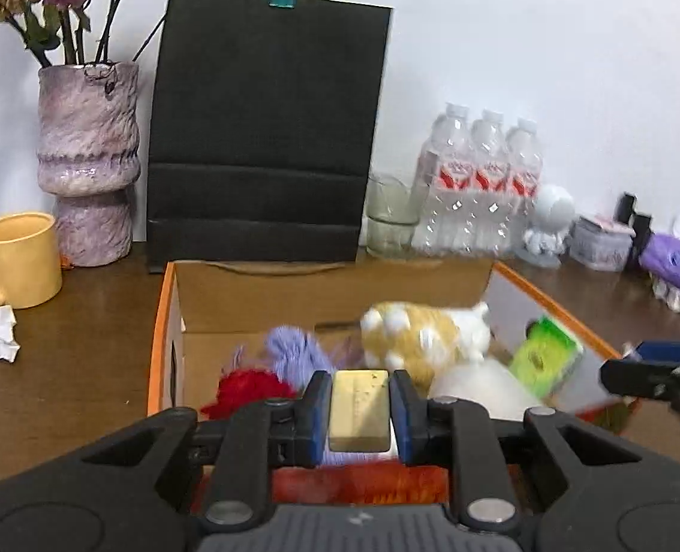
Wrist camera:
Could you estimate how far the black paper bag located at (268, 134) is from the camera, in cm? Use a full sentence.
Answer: The distance from the camera to the black paper bag located at (268, 134) is 47.6 cm.
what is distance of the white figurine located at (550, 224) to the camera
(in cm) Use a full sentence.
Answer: The white figurine located at (550, 224) lies at roughly 67.0 cm from the camera.
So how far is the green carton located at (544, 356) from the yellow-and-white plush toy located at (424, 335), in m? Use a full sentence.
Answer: As the crow flies, the green carton located at (544, 356) to the yellow-and-white plush toy located at (424, 335) is 0.126 m.
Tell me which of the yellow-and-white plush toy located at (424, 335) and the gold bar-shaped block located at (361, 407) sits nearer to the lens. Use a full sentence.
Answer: Measured from the camera, the closer of the yellow-and-white plush toy located at (424, 335) and the gold bar-shaped block located at (361, 407) is the gold bar-shaped block.
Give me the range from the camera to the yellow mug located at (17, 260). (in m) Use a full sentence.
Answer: In camera coordinates, the yellow mug located at (17, 260) has a depth of 0.364 m.
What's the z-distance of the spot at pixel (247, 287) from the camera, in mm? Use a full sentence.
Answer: The range from the camera to the spot at pixel (247, 287) is 394 mm.
